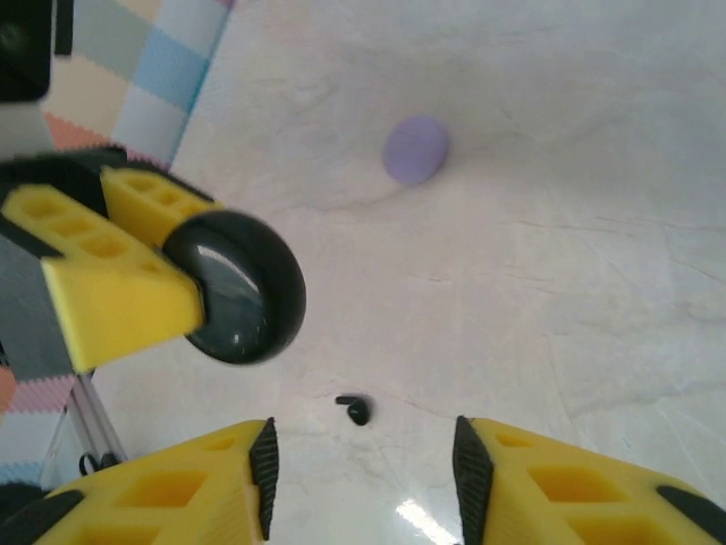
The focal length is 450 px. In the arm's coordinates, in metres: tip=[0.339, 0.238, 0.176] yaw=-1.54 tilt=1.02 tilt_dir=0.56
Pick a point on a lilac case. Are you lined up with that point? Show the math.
Lilac case: at (416, 149)
Where the gripper would land if it went straight down: (586, 441)
Gap right in the image ~ -0.072 m
Gap up in the image ~ 0.191 m
Image right, in the arm's axes = (cos(yaw), sin(yaw)) = (cos(-1.54), sin(-1.54)) = (0.031, -1.000)
Image up, in the arm's axes = (-sin(yaw), cos(yaw)) = (1.000, 0.031)
Move = gap right * image right + gap up * image up = -0.072 * (0.031, -1.000) + 0.191 * (1.000, 0.031) = (0.189, 0.078) m
Target = tip + move = (0.339, 0.238) + (0.189, 0.078) = (0.528, 0.316) m
Length of the move = sqrt(0.189**2 + 0.078**2) = 0.204 m
Lined up (within 0.02 m)? 0.204 >= 0.02, so no
